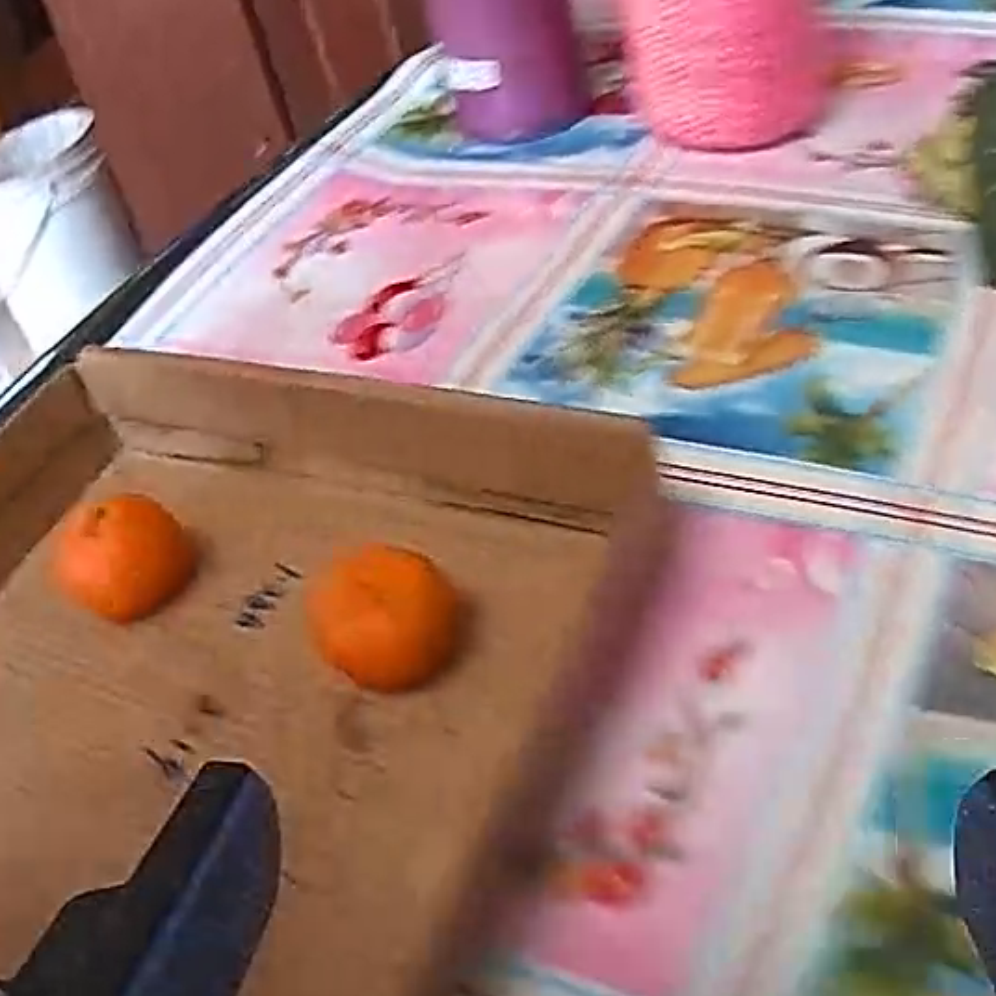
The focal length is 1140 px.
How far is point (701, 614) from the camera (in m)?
0.270
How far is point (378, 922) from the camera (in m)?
0.217
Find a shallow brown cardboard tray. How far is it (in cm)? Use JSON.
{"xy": [15, 740], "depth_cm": 26.6}
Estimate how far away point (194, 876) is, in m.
0.093
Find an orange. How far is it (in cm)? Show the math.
Location: (387, 615)
Edges: (331, 563), (440, 672)
Span in the image = √((440 − 331)² + (672 − 563)²) = 154 px
Physical span ≈ 3.5 cm
Depth = focal length × physical span ÷ span in the image = 1140 × 3.5 ÷ 154 = 25.9 cm
